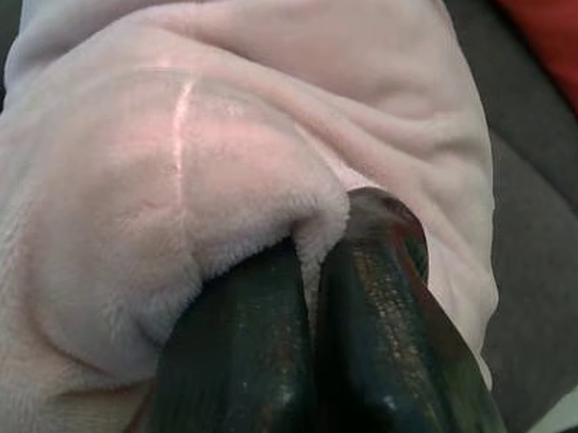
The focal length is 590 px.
> Depth ordering question: point <172, 235> in front of point <522, 33> relative to the camera?
Yes.
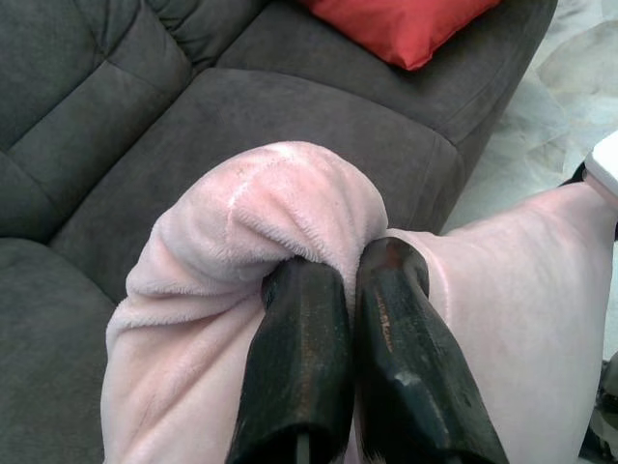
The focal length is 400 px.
> Depth ordering question: the pink fleece at <261, 212> in front of point <4, 399> relative to the camera?
Yes.
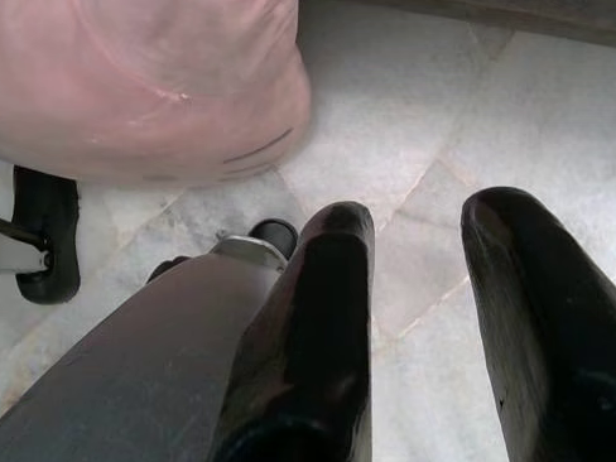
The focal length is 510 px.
> Depth ordering question: the pink pillow at <119, 53> in front of the marble floor at <547, 116> relative to the camera?
Yes.
